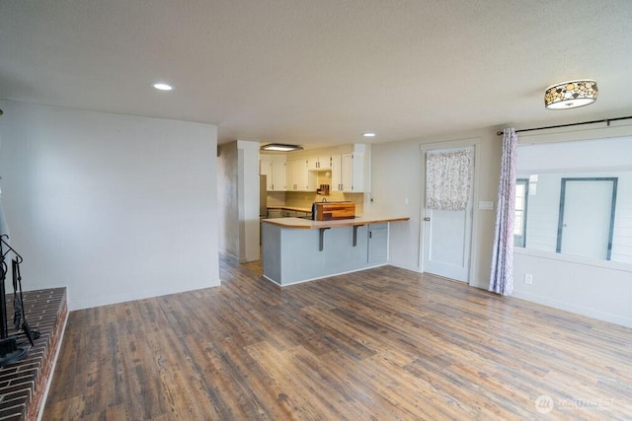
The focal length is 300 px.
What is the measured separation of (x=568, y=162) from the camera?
144 inches

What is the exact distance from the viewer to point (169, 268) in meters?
4.15

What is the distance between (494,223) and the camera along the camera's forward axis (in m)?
4.36

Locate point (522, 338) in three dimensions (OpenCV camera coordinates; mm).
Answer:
(2043, 1267, 3004)

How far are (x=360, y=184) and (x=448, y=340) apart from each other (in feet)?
12.0

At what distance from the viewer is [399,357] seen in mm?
2650

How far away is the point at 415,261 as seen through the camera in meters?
5.46

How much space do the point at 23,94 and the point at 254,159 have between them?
3.38 meters

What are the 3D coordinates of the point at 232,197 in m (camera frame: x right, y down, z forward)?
(-1.67, -0.26, 6.09)

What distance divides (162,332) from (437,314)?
3.03m

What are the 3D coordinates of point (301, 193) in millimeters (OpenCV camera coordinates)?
(-382, -448, 8117)

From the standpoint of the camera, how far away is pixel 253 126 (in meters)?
4.39

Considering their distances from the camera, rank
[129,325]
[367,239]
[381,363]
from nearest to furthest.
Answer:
[381,363]
[129,325]
[367,239]

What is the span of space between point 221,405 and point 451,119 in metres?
3.87

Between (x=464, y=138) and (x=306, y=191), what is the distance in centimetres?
401

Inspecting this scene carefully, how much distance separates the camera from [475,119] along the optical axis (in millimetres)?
3863

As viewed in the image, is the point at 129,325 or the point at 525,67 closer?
the point at 525,67

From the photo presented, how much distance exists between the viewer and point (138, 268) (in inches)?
155

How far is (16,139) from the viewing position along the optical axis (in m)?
3.21

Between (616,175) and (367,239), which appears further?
(367,239)

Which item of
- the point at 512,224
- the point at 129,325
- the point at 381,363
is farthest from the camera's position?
the point at 512,224

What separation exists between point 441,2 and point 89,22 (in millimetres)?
1808
